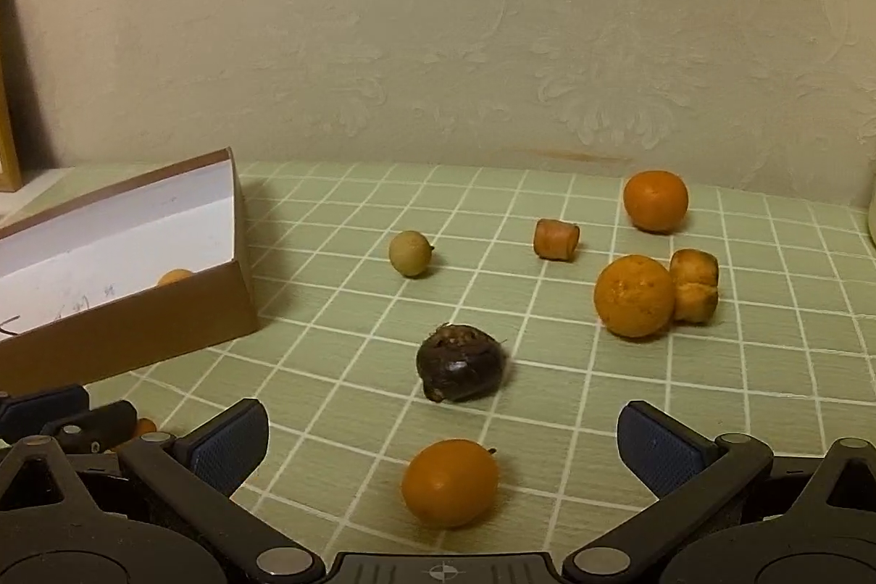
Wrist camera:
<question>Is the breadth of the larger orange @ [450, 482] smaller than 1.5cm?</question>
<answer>nope</answer>
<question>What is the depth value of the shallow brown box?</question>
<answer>about 32.9cm</answer>
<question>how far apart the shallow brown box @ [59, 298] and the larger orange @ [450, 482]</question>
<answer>about 33.0cm</answer>
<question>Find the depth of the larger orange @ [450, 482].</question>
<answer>about 16.8cm</answer>
